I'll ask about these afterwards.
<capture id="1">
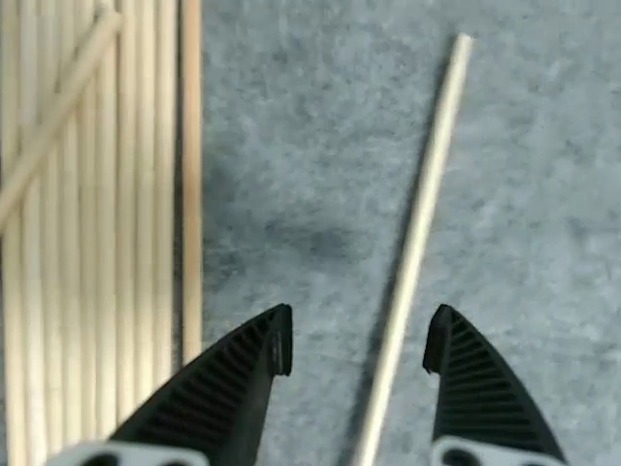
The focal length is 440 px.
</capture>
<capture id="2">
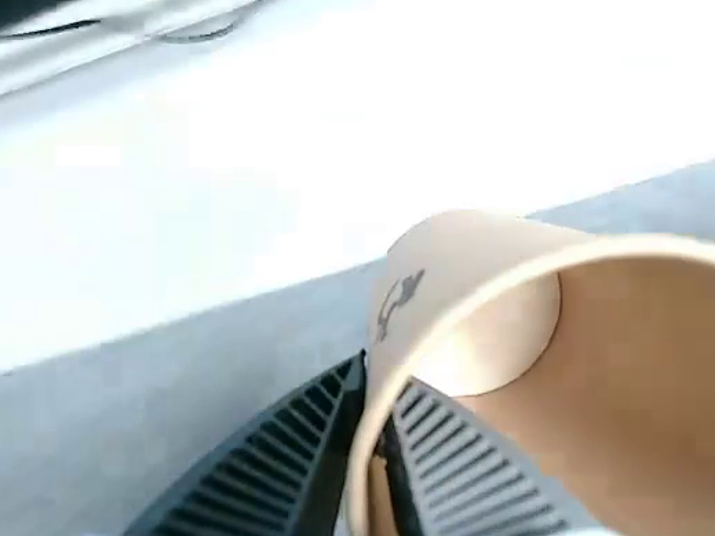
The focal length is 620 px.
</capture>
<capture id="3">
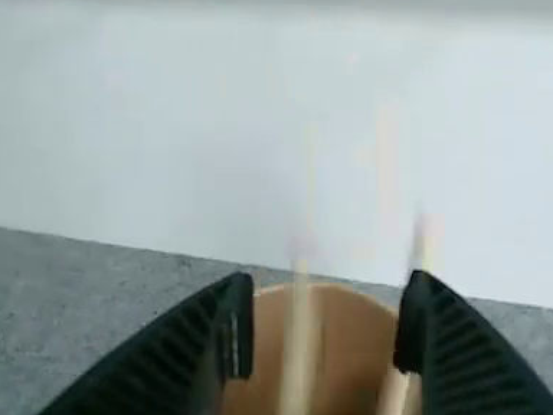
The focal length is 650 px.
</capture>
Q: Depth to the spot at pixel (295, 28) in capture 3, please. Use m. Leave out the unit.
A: 0.390
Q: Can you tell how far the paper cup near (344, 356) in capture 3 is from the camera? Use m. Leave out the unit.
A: 0.214
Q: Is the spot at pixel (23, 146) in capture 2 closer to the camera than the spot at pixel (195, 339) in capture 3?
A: No
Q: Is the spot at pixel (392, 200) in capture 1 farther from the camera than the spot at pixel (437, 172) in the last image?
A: No
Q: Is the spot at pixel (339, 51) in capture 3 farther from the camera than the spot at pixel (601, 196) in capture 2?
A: No
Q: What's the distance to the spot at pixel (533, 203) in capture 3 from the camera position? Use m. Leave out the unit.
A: 0.411
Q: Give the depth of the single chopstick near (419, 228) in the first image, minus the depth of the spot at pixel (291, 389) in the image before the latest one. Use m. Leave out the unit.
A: -0.294
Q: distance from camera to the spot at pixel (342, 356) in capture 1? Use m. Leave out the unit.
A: 0.152
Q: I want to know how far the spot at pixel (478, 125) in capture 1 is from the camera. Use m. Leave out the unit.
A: 0.159
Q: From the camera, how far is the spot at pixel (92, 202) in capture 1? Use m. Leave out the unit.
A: 0.139
